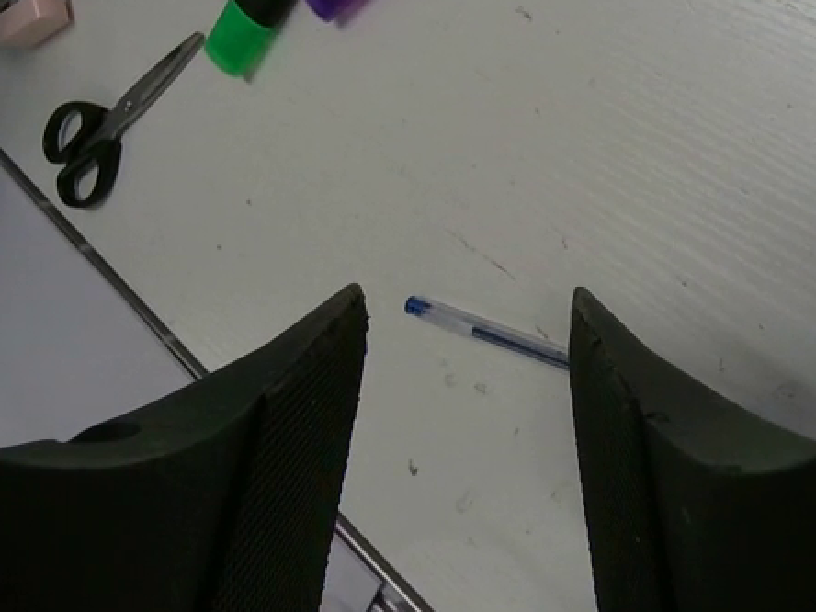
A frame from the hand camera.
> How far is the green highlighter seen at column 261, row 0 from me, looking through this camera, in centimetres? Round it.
approximately 33 cm
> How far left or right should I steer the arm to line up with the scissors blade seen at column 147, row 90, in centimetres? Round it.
left: 19 cm
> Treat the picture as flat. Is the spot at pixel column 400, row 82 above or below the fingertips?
above
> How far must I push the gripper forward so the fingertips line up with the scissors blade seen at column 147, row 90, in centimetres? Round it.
approximately 23 cm
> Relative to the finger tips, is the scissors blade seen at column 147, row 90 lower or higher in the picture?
higher
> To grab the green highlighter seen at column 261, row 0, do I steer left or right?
left
